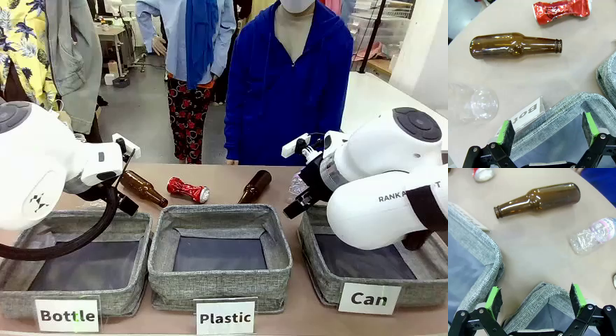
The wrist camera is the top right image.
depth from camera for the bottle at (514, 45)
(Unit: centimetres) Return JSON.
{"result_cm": 22.8}
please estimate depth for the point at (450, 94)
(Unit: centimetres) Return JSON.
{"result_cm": 31.0}
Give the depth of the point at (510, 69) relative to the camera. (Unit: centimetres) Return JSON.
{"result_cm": 27.4}
